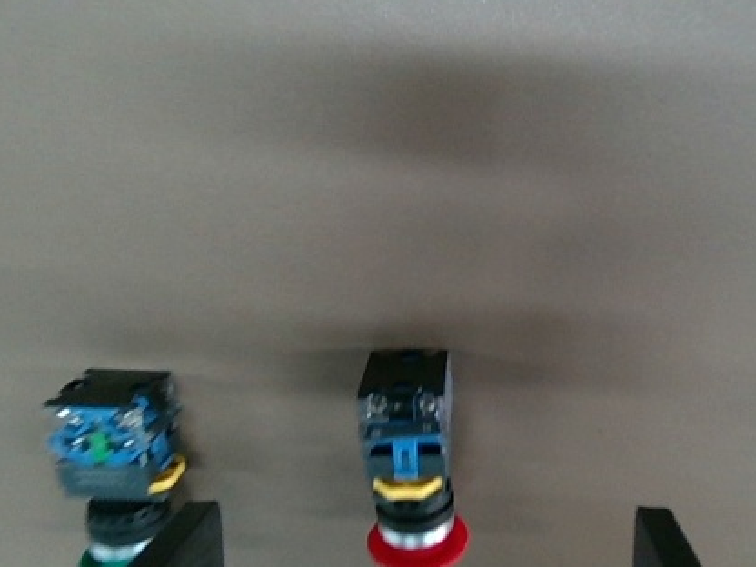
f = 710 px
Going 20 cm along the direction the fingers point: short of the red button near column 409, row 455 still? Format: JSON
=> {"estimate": false}
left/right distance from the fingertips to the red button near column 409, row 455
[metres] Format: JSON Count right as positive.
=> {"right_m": -0.013}
